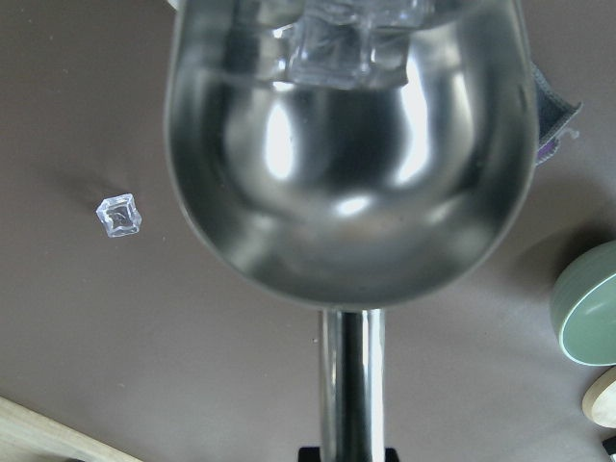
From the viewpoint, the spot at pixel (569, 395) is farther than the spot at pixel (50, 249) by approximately 7.8 in.
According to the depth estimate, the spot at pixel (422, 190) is 4.7 in from the camera.
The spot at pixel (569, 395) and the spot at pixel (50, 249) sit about 23.1 in from each other.
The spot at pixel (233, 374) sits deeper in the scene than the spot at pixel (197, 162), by 12.9 in.
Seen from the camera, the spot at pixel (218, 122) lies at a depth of 4.8 in.
